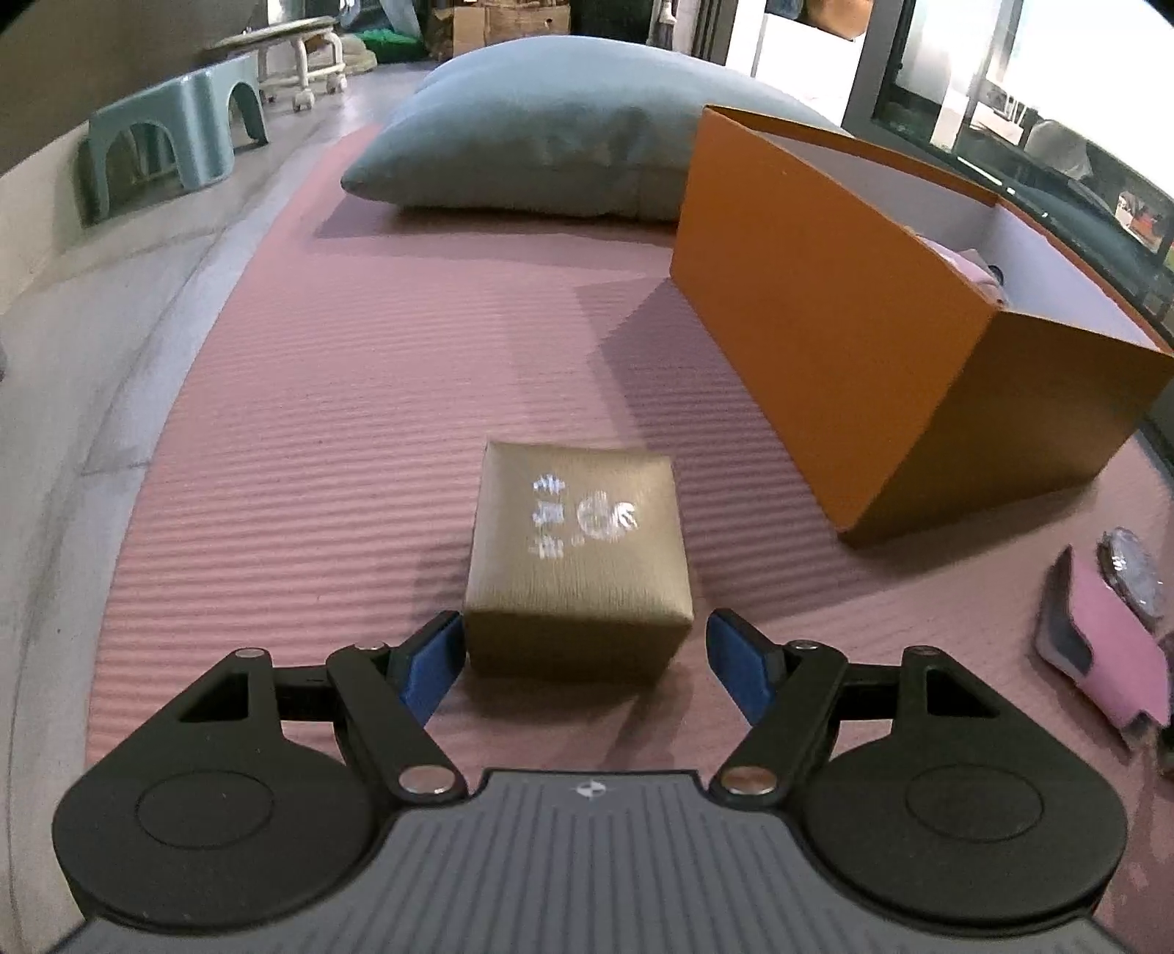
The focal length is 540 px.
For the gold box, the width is 5.5 cm.
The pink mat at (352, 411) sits 22.4 cm from the camera.
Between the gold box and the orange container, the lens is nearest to the gold box.
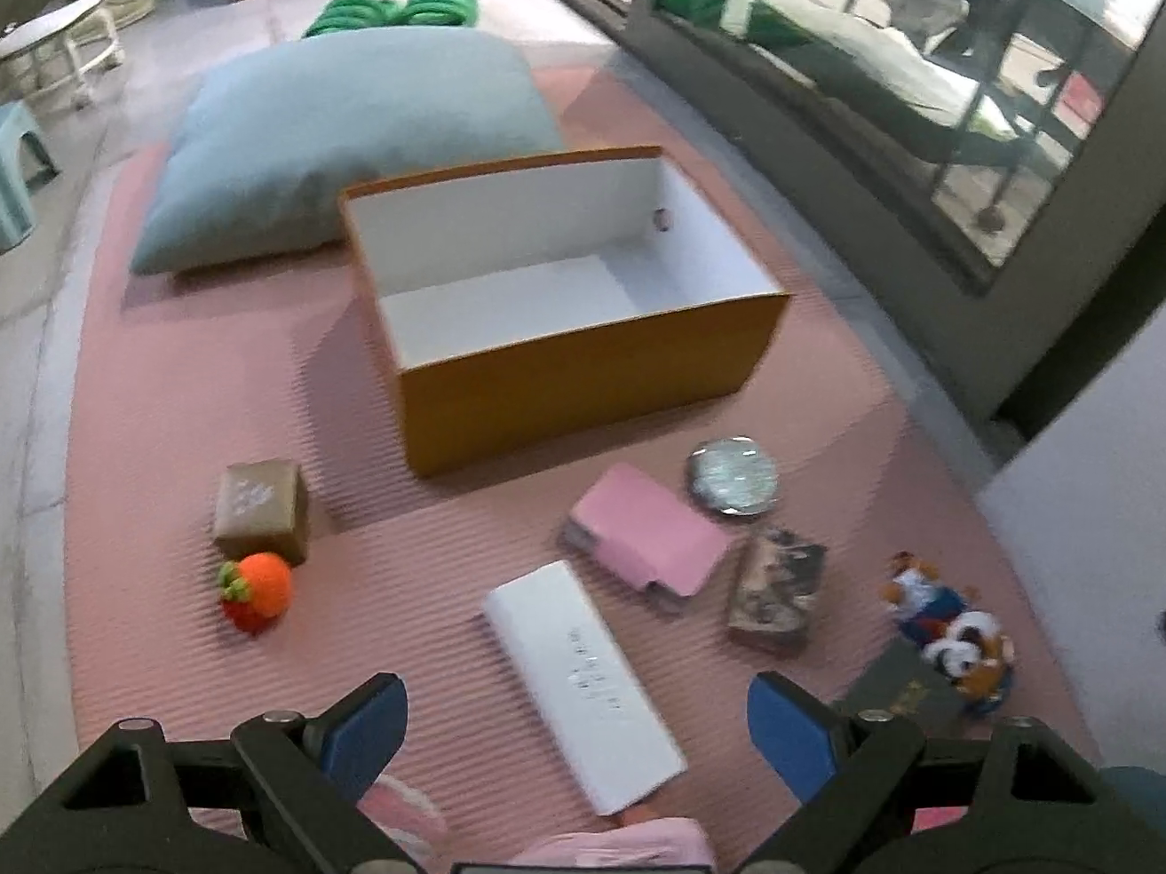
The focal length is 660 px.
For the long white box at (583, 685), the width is 6.4 cm.
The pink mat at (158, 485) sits 43.3 cm from the camera.
